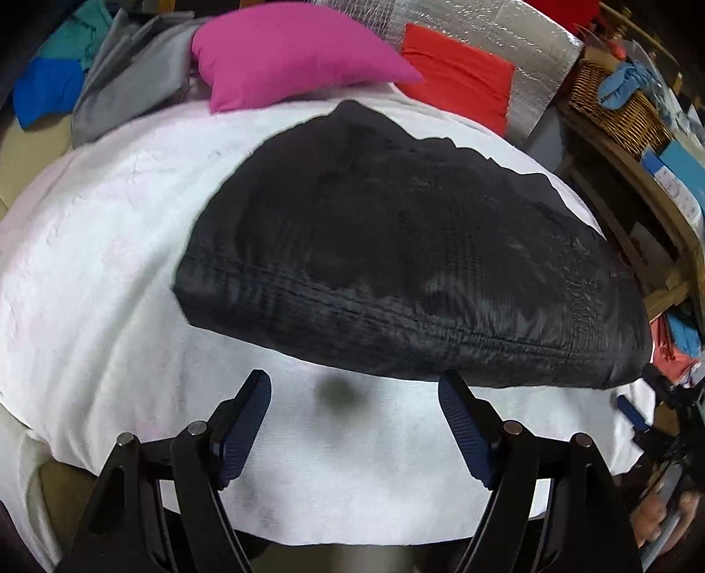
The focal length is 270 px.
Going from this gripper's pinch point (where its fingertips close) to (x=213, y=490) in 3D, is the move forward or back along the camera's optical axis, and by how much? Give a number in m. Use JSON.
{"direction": "back", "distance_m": 0.084}

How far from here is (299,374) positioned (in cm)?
15.5

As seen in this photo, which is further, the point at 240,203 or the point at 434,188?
the point at 434,188

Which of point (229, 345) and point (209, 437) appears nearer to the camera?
point (209, 437)

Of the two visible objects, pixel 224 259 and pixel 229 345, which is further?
pixel 229 345

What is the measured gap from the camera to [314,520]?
12.1 cm

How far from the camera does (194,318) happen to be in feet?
0.44

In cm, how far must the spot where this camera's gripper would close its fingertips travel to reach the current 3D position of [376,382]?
3.8

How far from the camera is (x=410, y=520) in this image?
13.1cm

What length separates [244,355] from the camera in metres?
0.15

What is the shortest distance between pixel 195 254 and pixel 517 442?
0.15 meters

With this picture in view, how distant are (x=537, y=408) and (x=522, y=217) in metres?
0.16

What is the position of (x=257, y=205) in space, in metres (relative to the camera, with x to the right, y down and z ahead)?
(-0.049, -0.050, 0.129)

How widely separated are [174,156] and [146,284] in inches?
7.47

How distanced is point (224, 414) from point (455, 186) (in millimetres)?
197

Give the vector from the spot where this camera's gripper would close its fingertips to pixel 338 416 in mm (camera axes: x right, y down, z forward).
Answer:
(-8, 33, 19)

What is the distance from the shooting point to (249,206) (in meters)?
0.13

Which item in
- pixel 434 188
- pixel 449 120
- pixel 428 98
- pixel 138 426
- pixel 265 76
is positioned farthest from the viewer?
pixel 428 98

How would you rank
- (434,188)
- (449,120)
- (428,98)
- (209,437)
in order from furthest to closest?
(428,98), (449,120), (434,188), (209,437)

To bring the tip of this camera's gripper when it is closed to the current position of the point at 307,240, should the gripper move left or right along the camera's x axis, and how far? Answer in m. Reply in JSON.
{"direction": "left", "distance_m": 0.022}

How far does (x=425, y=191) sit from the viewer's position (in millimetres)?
170

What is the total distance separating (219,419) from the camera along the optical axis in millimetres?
73

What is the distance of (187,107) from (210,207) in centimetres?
42.4

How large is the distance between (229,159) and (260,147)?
0.380 feet

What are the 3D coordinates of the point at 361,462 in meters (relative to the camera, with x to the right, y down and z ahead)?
(0.005, 0.095, 0.140)

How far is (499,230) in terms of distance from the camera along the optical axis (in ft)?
0.53

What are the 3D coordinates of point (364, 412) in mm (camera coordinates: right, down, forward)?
(7, 66, 153)
